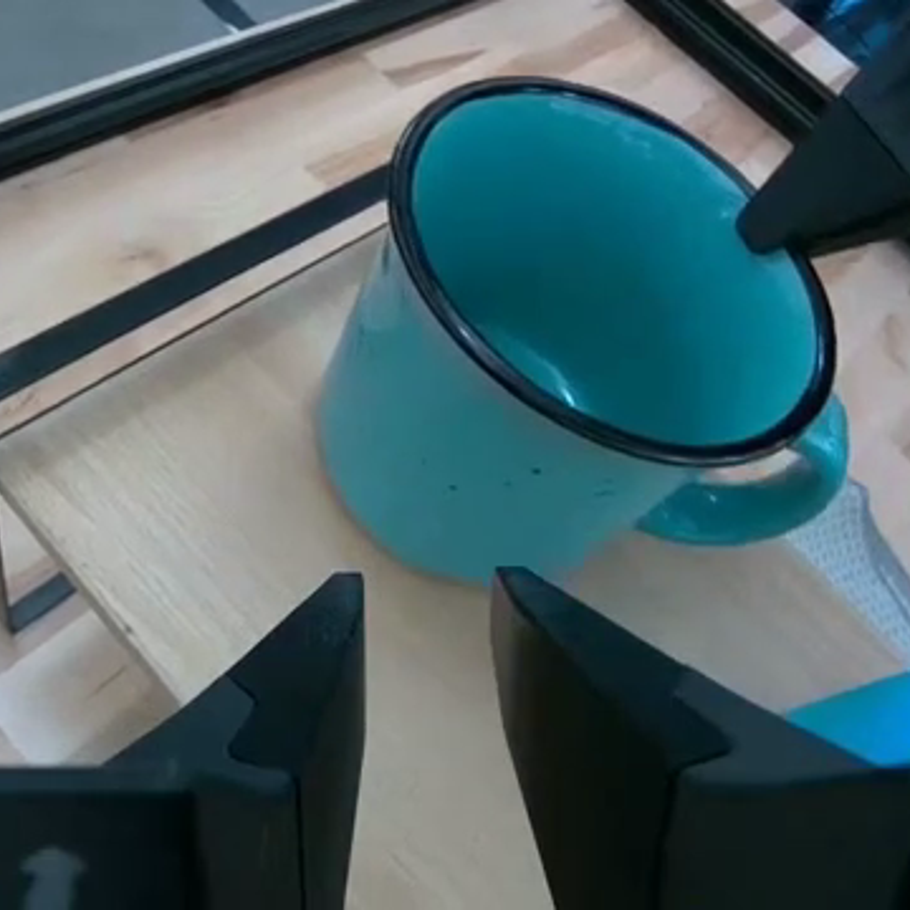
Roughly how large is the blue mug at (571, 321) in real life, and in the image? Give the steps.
Physical size ≈ 12.1 cm
Edges: (336, 350), (823, 292)
Size in the image = √((823 - 336)² + (350 - 292)²) = 490 px
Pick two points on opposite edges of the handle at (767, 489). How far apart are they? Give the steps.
Physical size ≈ 5.0 cm
Edges: (680, 542), (845, 444)
Size in the image = √((845 - 680)² + (542 - 444)²) = 192 px
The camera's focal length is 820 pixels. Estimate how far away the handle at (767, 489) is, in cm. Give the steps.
Depth = focal length · physical size / size in the image = 820 · 5.0 / 192 = 21.4 cm
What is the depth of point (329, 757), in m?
0.070
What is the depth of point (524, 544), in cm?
21.1
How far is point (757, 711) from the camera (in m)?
0.067
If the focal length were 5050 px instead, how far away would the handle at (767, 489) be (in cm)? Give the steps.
Depth = focal length · physical size / size in the image = 5050 · 5.0 / 192 = 131.5 cm
